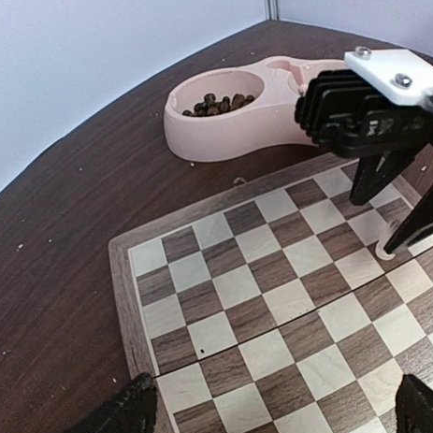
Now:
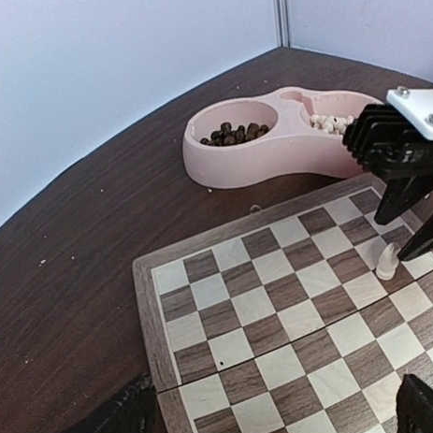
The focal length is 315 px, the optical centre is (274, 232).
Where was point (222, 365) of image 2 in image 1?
[202, 353]
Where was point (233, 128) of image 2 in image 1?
[217, 99]
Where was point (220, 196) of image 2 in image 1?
[203, 170]
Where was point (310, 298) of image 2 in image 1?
[298, 278]
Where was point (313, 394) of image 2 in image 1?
[303, 384]
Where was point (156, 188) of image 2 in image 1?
[136, 164]
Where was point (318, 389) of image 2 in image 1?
[309, 379]
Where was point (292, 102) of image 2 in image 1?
[279, 71]
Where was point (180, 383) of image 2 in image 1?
[157, 374]
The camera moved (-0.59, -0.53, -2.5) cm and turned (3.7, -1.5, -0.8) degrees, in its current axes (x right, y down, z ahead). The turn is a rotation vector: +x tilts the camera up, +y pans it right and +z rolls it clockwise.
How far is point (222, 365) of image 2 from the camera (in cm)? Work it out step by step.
Match in image 1: (202, 353)
Lens distortion: too large to triangulate
Depth by eye ~ 22.8 cm
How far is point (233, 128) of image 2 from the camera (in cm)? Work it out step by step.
Match in image 1: (217, 99)
Lens distortion: too large to triangulate
Depth by eye ~ 46.4 cm
